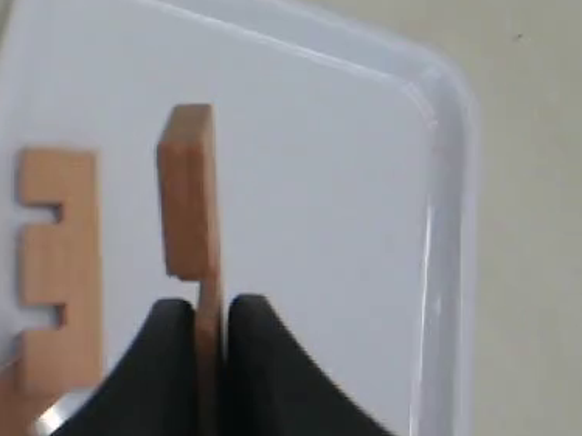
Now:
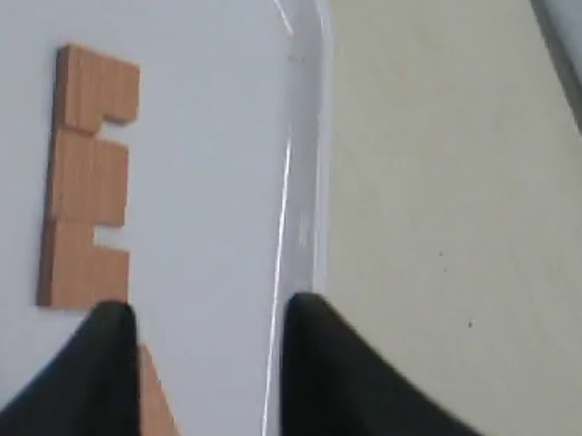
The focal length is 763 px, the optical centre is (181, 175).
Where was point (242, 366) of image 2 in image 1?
out of view
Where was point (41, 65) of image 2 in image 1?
hidden
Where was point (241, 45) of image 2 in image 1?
[386, 147]
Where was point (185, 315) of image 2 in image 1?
hidden
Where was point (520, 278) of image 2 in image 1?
out of view
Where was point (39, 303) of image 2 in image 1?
hidden
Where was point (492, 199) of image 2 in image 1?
out of view
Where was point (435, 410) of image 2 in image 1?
on the gripper
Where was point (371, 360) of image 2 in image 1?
on the gripper
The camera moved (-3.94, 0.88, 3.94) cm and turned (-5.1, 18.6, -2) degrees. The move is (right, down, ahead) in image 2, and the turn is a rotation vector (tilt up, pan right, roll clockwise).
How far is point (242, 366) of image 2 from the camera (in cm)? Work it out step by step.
Match in image 1: out of view, so can't triangulate
Depth ~ 25.0 cm
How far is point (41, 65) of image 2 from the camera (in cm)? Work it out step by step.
Match in image 1: hidden, so can't triangulate
Depth ~ 21.0 cm
